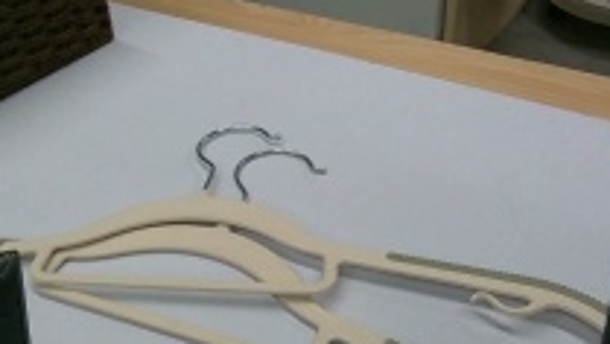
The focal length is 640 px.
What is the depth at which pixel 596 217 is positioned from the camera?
0.335 m

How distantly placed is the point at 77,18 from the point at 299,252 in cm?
30.2

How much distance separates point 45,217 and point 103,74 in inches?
6.84

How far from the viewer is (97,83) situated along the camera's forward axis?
1.588 feet

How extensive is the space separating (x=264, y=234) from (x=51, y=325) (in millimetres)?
116

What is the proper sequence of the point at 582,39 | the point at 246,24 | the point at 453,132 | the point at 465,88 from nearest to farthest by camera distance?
1. the point at 453,132
2. the point at 465,88
3. the point at 246,24
4. the point at 582,39

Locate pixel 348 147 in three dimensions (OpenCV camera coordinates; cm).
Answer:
(2.6, -1.4, 39.8)

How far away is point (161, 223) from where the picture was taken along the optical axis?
346mm

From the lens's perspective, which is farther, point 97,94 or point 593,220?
point 97,94

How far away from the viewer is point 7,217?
1.168 feet

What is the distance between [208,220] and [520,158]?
0.184 metres

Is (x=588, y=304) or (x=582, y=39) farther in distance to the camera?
(x=582, y=39)

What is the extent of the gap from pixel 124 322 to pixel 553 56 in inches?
67.07

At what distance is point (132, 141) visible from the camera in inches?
16.38

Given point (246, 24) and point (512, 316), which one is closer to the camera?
point (512, 316)

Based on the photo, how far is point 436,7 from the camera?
1.570 metres

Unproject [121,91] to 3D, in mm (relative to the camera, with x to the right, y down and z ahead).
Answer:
(-137, -59, 471)

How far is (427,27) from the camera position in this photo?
160.8 cm

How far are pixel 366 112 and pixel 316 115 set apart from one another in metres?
0.033

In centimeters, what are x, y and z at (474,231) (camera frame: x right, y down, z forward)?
(8.6, 3.1, 33.0)

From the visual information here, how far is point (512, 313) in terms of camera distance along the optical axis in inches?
11.16

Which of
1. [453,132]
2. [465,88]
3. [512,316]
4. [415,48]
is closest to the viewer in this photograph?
[512,316]

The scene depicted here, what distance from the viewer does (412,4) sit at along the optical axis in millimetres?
1592
